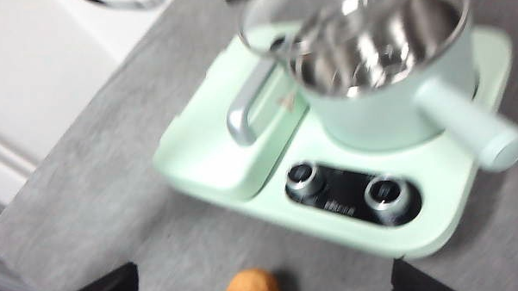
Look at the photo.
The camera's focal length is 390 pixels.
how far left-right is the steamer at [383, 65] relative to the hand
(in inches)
From here, 4.2 in right.
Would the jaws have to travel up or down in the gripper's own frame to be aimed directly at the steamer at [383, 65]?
Go up.
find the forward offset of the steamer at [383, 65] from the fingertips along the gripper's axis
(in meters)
About 0.260 m along the axis.
